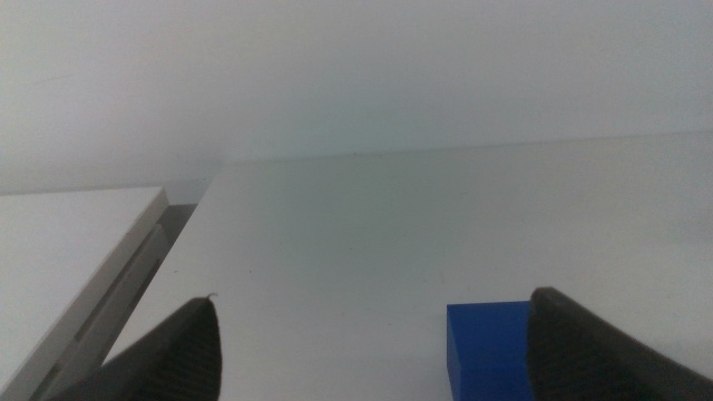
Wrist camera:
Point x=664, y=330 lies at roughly 339mm from the camera.
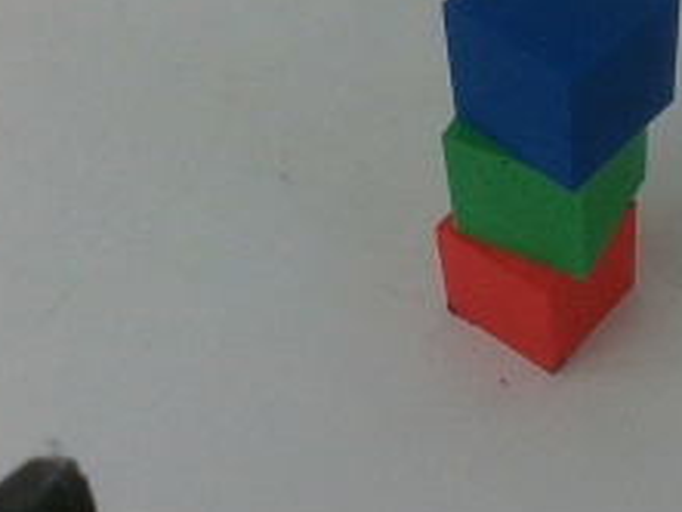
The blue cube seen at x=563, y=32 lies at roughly 382mm from the camera.
